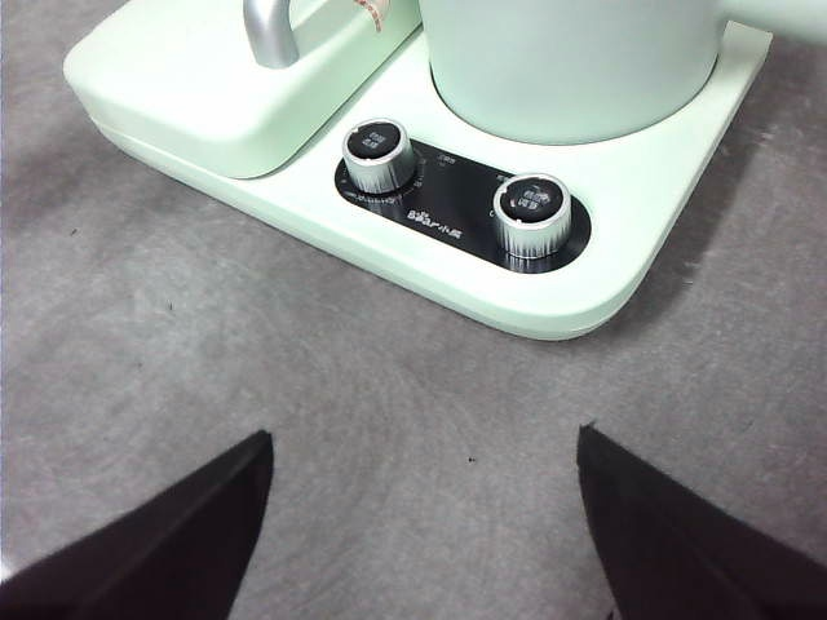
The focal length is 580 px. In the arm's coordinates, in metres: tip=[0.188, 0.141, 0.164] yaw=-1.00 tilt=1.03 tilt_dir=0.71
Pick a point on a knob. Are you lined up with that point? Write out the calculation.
Knob: pixel (533, 203)
Spot straight below the gripper: (500, 591)
Gap right in the picture: about 0.032 m
Gap up in the picture: about 0.135 m
Picture right, in the arm's axes = (cos(yaw), sin(yaw)) = (cos(-1.00), sin(-1.00)) = (0.540, -0.841)
Picture up, in the arm's axes = (-sin(yaw), cos(yaw)) = (0.841, 0.540)
Move = gap right * picture right + gap up * picture up = 0.032 * (0.540, -0.841) + 0.135 * (0.841, 0.540) = (0.131, 0.046) m
New position = tip + move = (0.188, 0.141) + (0.131, 0.046) = (0.319, 0.187) m
Distance to move = sqrt(0.131^2 + 0.046^2) = 0.139 m
Lined up (within 0.02 m)? 0.139 >= 0.02, so no
